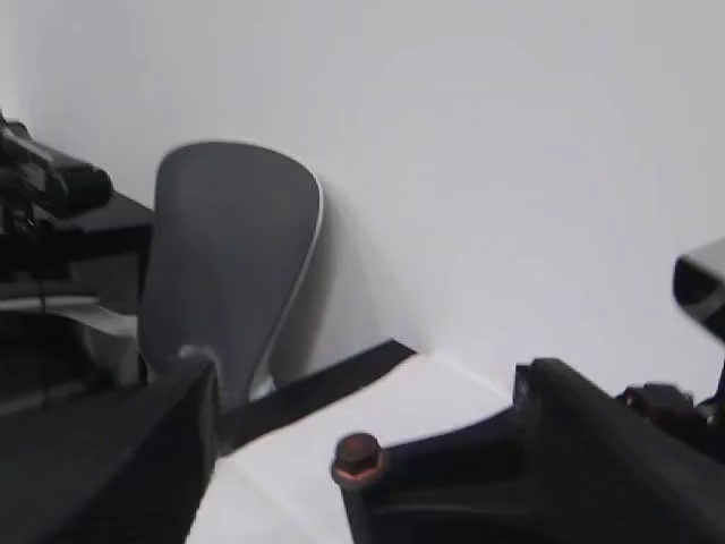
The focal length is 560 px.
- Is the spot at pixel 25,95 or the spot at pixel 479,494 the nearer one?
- The spot at pixel 479,494.
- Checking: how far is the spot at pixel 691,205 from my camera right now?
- 61.5 centimetres.
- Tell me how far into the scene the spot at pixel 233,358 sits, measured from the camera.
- 101.6 centimetres.
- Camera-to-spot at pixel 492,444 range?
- 18.8 centimetres.
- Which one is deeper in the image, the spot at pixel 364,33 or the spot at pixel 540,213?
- The spot at pixel 364,33.
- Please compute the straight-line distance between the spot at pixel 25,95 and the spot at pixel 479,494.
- 208.5 centimetres.
